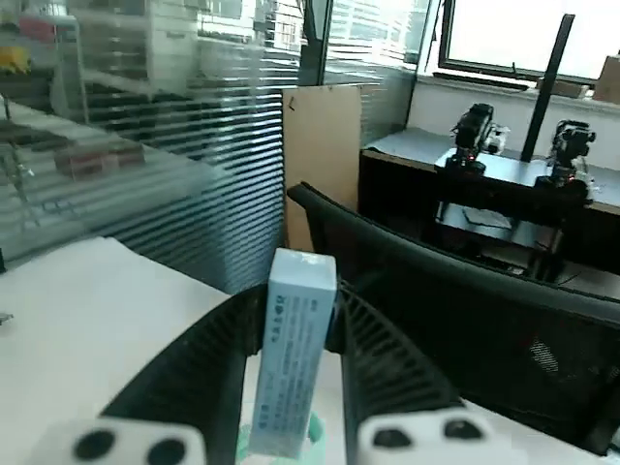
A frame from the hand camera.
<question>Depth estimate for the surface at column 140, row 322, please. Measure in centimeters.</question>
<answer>57.5 centimeters</answer>
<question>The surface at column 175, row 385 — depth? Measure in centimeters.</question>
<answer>9.1 centimeters</answer>
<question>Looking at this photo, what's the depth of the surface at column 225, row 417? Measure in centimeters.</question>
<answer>8.9 centimeters</answer>
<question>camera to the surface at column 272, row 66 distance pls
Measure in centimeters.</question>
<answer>108.3 centimeters</answer>
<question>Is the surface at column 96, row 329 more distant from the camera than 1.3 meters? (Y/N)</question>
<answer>N</answer>
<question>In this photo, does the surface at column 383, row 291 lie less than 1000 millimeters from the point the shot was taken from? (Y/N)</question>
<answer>Y</answer>
